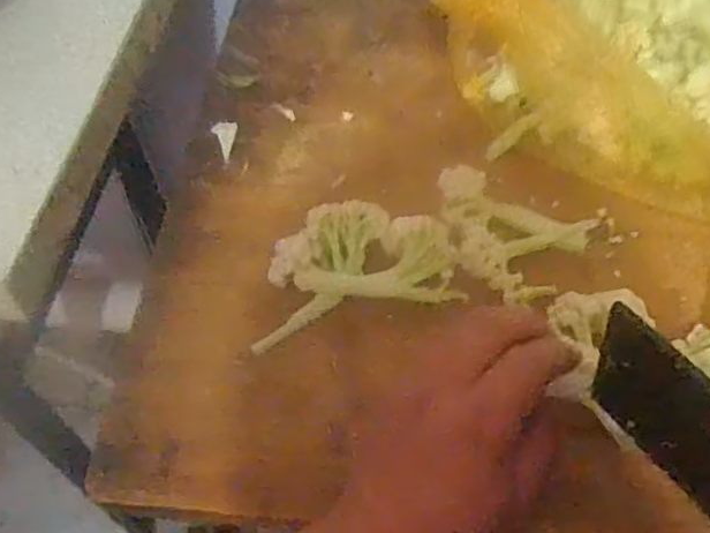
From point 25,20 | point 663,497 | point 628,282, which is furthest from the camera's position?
point 25,20

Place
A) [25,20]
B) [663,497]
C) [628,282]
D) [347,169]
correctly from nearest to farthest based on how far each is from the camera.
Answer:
[663,497] → [628,282] → [347,169] → [25,20]

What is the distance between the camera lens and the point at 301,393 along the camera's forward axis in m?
0.42

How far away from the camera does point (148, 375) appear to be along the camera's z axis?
1.408ft

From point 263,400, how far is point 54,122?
17.76 inches

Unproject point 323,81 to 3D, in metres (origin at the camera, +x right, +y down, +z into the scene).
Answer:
(-0.024, -0.141, 0.564)

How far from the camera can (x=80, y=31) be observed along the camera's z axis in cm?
74.1

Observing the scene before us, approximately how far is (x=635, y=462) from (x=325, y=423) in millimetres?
162

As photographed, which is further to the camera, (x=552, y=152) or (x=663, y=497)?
(x=552, y=152)

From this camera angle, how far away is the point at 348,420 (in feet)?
1.31

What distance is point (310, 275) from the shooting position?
1.445ft

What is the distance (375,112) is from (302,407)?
0.23 meters

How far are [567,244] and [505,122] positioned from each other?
101 millimetres

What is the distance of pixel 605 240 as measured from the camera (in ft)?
1.56

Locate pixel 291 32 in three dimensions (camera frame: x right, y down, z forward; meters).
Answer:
(-0.053, -0.190, 0.604)

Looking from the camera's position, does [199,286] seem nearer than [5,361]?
Yes

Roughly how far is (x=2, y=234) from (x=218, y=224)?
0.29 meters

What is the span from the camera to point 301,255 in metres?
0.44

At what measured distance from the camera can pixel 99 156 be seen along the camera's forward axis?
52.2 cm

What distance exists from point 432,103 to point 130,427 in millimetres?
306

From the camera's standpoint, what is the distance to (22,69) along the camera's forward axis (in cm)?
69.5

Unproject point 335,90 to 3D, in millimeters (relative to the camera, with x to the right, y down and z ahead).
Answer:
(-15, -132, 556)

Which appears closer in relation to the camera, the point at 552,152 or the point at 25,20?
the point at 552,152
